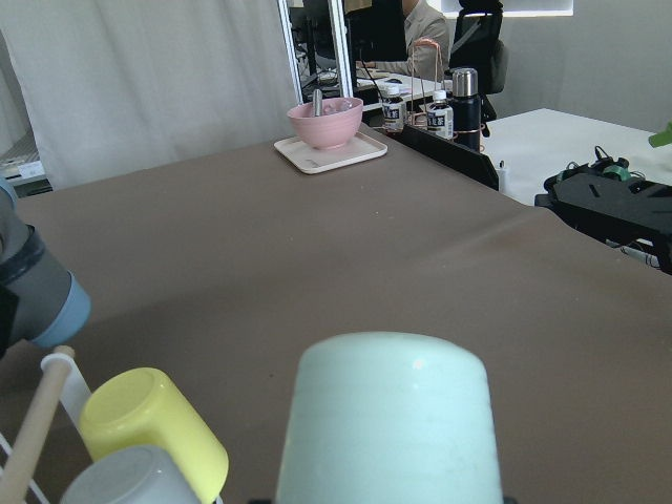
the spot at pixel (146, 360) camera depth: 23.3in
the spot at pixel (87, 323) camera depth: 27.0in
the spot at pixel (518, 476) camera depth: 15.2in
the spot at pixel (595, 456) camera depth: 15.4in
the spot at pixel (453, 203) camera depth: 33.9in
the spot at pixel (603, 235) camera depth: 28.5in
